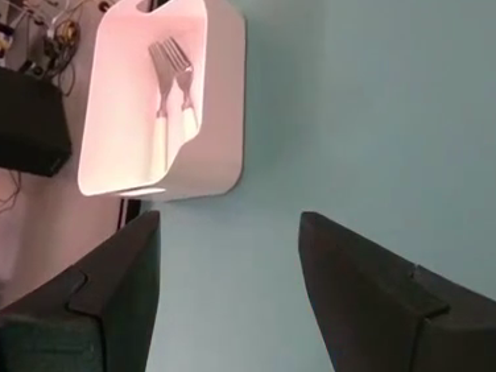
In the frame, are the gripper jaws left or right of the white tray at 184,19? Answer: right
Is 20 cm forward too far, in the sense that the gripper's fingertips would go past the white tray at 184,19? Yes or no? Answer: no
